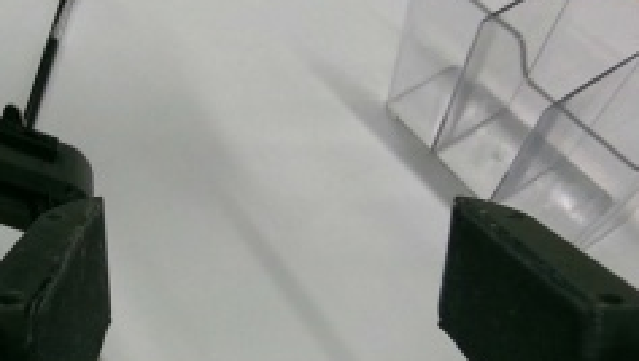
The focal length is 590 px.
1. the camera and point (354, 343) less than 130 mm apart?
no
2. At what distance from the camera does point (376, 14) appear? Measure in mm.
roughly 391 mm
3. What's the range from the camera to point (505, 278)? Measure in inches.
roughly 3.6 in
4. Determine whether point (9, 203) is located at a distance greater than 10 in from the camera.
no
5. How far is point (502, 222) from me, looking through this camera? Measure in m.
roughly 0.098 m
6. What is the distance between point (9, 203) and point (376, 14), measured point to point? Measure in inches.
roughly 11.0 in
